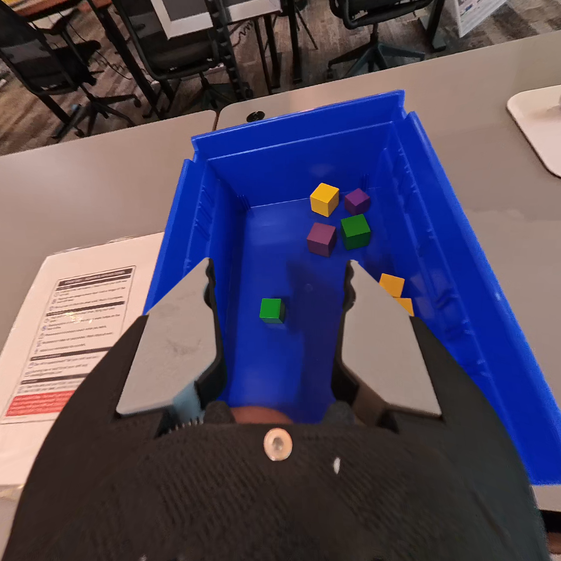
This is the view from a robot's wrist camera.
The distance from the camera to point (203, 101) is 171.0 centimeters.
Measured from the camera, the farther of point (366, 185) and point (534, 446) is point (366, 185).
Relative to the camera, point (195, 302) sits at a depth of 9.4 centimeters.
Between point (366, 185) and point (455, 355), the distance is 21.6 centimeters.
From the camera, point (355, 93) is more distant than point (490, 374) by 27.0 centimeters.
